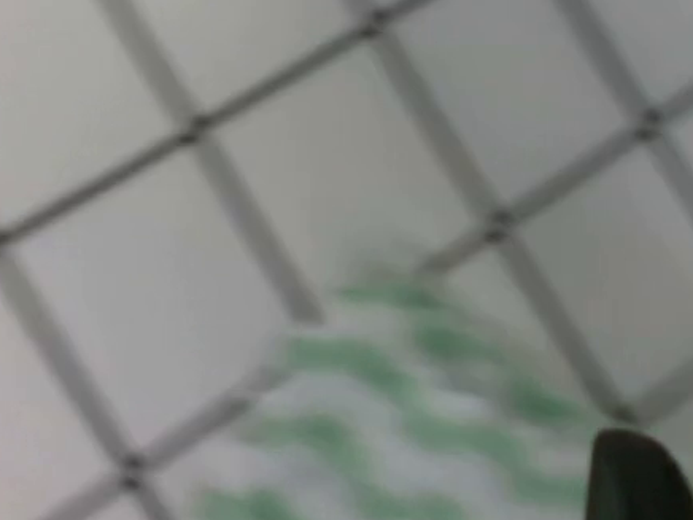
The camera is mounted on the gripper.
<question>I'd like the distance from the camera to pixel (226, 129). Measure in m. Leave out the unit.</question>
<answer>0.185</answer>
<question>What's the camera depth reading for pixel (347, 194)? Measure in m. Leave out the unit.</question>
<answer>0.189</answer>
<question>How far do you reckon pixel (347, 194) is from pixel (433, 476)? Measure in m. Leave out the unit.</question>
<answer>0.056</answer>
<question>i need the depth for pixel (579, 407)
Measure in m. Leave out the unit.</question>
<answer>0.192</answer>
